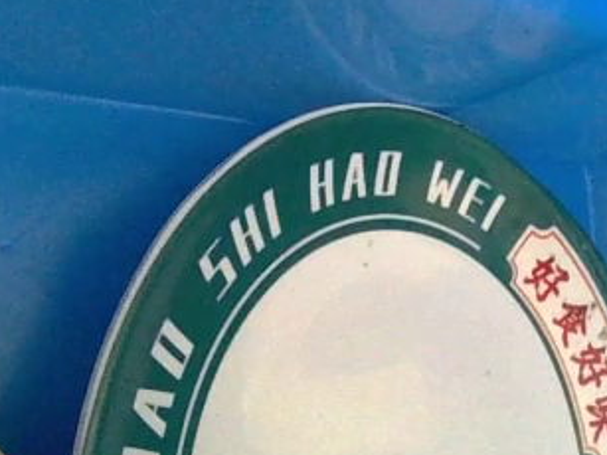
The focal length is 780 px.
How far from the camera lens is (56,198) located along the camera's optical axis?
6.16 inches

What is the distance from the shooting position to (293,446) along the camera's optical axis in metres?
0.164

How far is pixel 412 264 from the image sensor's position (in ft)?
0.632

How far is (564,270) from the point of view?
0.221 meters

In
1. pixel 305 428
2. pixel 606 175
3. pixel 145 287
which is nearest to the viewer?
pixel 145 287

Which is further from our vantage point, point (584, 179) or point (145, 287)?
point (584, 179)

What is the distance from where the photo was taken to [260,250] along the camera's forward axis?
16.1 cm

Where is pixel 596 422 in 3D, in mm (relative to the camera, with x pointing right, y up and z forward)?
(86, -57, 221)

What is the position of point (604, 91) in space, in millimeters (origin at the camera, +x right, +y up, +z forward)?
(71, 32, 183)

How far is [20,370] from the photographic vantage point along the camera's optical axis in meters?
0.148

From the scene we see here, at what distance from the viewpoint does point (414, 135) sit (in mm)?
185

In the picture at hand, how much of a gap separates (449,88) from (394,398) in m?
0.073

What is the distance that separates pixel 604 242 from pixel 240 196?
0.147m

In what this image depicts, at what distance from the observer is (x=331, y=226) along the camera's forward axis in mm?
175

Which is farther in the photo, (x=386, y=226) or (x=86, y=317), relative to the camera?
(x=386, y=226)

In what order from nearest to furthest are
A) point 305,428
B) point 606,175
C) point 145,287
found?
point 145,287 < point 305,428 < point 606,175

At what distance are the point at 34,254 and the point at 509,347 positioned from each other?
0.410 feet

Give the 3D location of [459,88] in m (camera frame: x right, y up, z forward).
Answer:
(0.035, 0.031, 0.173)

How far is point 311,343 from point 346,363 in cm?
1.1

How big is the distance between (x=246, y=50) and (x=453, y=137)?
68 millimetres

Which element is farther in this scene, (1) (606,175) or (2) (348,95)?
(1) (606,175)

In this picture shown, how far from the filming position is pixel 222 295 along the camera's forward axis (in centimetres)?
15.4

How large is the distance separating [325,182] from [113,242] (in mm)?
47
